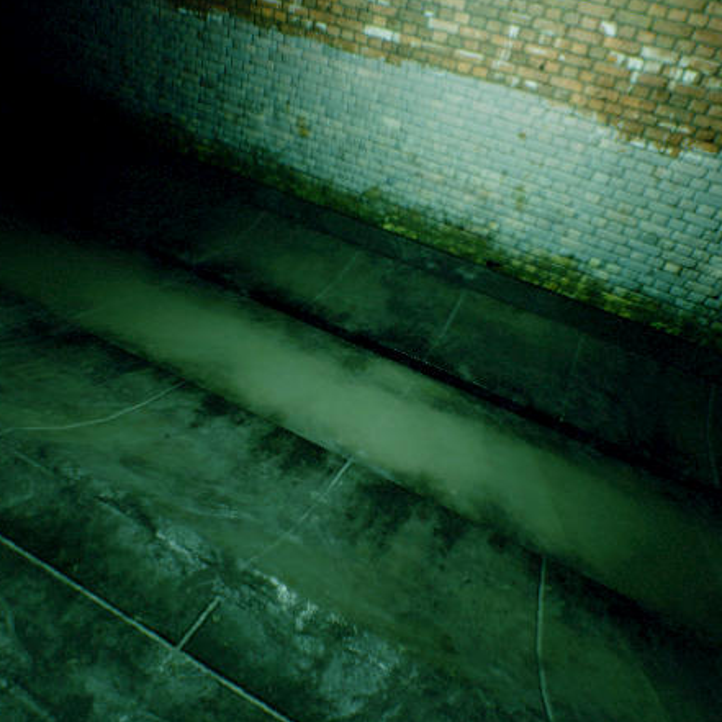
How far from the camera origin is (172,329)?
14.2 ft

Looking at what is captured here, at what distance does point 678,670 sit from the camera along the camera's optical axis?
2.56 metres

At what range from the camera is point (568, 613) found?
268 centimetres

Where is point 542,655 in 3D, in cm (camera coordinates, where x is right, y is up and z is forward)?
(81, -132, 236)

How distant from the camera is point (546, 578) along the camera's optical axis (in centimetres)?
286

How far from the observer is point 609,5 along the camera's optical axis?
435 cm

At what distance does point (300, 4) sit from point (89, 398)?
455 centimetres

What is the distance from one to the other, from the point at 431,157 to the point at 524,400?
2.68 metres

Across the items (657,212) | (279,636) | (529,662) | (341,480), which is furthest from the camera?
(657,212)

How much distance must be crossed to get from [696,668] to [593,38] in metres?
4.69

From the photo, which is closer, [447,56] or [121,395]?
[121,395]

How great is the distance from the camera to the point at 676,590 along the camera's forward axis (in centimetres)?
323

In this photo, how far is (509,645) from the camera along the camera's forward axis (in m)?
2.33

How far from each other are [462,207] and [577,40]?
5.58 ft

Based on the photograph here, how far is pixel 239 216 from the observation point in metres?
6.10

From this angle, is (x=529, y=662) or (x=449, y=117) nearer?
(x=529, y=662)

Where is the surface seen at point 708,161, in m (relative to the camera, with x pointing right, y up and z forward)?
(2.99, 1.72, 4.56)

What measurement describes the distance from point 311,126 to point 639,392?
14.3 feet

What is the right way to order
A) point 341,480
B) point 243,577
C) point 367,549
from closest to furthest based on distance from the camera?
point 243,577 → point 367,549 → point 341,480

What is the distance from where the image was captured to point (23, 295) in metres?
4.19

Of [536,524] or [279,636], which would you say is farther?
[536,524]

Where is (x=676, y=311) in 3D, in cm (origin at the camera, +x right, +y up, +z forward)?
(306, 47, 511)

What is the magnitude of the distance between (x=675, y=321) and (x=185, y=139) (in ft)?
19.3
